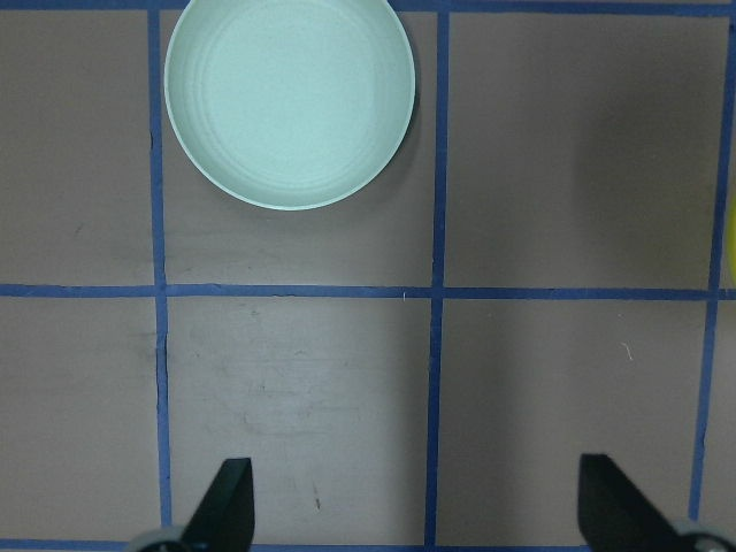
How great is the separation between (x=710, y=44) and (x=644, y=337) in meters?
0.25

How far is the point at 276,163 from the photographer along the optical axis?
45.2cm

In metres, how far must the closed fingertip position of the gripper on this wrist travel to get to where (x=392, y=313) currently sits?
0.31

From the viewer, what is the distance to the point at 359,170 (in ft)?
1.46

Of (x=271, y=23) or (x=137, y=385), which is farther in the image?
(x=137, y=385)

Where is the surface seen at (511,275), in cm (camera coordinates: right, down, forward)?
(12.1, 0.0, 46.5)

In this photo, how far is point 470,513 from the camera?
488mm

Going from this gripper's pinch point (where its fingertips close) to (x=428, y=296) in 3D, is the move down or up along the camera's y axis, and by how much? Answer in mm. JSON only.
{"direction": "up", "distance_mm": 40}

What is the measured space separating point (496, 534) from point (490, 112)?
1.246 ft

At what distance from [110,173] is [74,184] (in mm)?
34

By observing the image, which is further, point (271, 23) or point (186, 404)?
point (186, 404)

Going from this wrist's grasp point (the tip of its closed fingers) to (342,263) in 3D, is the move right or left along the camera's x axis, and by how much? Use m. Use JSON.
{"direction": "left", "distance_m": 0.039}

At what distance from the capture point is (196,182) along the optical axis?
0.46 metres

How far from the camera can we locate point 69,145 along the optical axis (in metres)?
0.46

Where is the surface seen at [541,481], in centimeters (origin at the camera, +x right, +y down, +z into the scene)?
(15.3, 18.8, 48.5)

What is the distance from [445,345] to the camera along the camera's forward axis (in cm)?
47.2

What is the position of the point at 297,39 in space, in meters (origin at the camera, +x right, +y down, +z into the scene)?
(-0.063, -0.195, 0.439)

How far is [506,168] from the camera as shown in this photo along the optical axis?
1.495ft

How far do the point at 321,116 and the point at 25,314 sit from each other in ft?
1.03

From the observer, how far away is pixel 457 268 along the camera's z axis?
46.5cm

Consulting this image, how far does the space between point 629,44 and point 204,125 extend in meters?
0.36

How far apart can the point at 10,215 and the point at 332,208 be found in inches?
11.06

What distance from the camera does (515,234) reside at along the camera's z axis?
0.46m

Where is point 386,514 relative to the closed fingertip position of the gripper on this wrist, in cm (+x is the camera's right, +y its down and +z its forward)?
(0.1, 16.2, 32.8)
